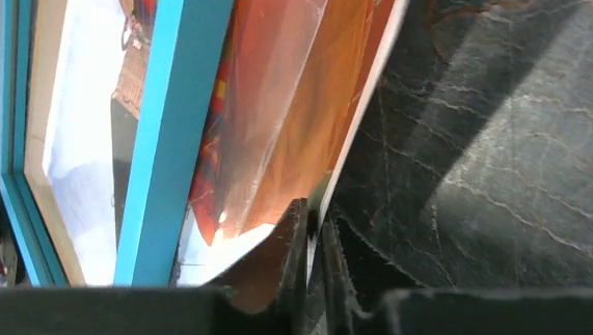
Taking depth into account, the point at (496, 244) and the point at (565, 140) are 3.1 cm apart.
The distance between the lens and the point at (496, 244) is 11.2 cm.
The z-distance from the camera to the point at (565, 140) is 9.8 cm.
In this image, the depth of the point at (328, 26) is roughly 14.0 cm.
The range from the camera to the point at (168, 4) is 17.2 cm.
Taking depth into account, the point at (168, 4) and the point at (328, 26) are 6.9 cm apart.
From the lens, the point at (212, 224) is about 19.9 cm away.
